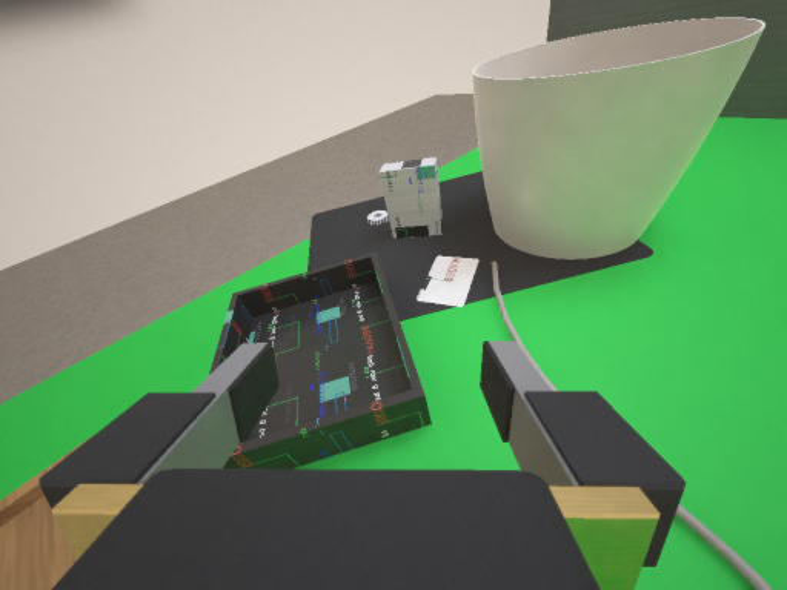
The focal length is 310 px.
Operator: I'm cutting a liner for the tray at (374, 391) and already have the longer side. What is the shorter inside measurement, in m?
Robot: 0.156 m.
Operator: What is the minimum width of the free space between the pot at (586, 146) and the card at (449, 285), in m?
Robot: 0.047 m.
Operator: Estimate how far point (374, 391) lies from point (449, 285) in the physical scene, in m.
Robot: 0.155 m.
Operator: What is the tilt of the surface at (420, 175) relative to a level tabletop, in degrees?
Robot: 89 deg.
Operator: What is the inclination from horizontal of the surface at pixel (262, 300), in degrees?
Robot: 90 deg.
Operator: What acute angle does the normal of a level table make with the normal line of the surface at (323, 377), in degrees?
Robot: 0 deg.
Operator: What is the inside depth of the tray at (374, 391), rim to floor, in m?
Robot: 0.036 m.
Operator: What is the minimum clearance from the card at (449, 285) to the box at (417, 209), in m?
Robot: 0.052 m.
